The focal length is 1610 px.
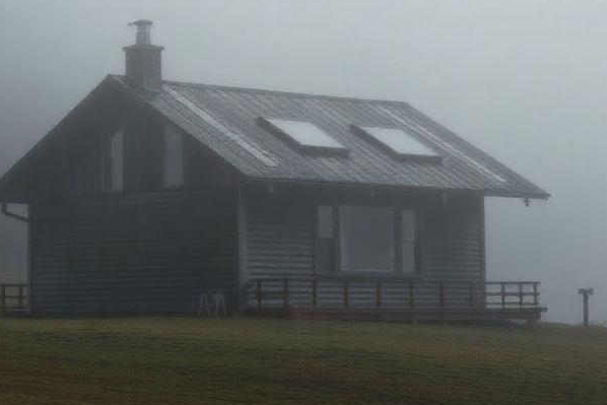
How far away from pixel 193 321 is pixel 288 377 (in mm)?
10661

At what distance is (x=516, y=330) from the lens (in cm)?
4182

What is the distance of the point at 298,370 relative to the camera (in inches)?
1076

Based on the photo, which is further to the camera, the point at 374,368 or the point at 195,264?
the point at 195,264

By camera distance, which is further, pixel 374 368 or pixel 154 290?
pixel 154 290

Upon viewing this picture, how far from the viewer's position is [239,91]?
4657cm

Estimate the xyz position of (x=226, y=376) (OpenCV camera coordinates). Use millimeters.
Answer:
(-1253, 2840, 26557)

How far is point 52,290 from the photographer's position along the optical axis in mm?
44818

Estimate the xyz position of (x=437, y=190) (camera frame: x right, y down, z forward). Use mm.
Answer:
(3539, -320, 42419)

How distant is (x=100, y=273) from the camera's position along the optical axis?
4326 cm

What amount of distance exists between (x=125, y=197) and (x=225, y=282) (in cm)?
446

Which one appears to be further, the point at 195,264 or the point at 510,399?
the point at 195,264

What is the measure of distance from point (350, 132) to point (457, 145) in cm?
393

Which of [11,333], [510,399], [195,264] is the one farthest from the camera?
[195,264]

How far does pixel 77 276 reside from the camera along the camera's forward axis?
44.0 meters

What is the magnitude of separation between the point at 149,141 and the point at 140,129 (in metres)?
0.55

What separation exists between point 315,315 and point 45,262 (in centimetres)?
974

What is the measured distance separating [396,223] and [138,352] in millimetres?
15428

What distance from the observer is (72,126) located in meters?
44.1

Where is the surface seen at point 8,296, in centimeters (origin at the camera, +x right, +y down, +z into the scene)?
(-842, 269, 4649)

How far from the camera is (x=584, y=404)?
26867 millimetres

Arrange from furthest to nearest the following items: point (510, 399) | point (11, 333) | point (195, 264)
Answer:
1. point (195, 264)
2. point (11, 333)
3. point (510, 399)

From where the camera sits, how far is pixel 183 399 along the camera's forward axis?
2393 cm
